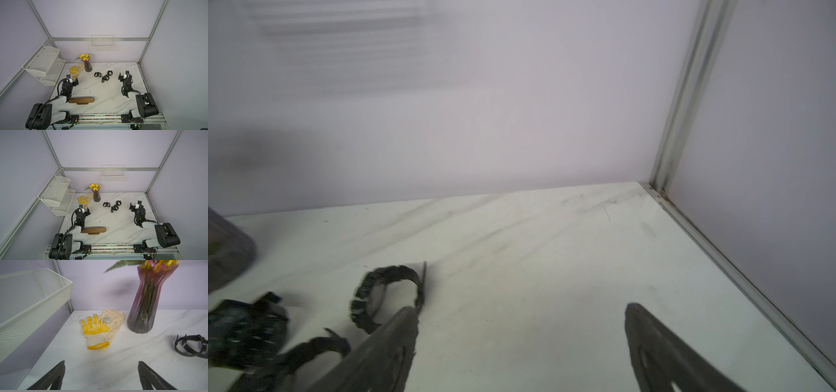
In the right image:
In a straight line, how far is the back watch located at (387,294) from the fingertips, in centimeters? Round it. 27
